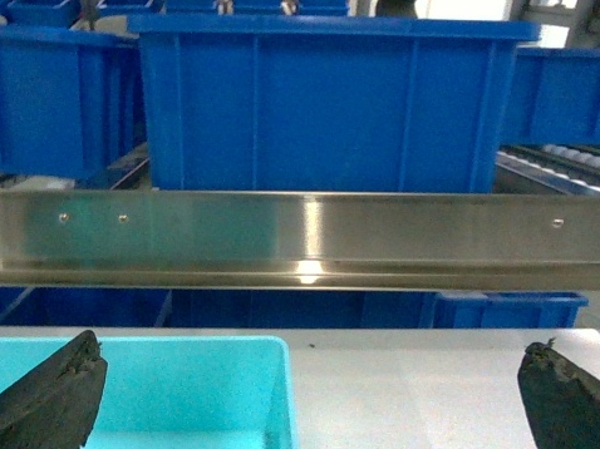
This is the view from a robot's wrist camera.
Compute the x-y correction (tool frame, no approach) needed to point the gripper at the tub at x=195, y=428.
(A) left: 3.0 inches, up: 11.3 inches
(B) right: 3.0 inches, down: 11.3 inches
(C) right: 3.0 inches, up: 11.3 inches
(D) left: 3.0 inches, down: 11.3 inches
D
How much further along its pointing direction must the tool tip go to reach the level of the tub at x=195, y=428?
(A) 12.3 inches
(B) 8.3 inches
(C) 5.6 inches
B
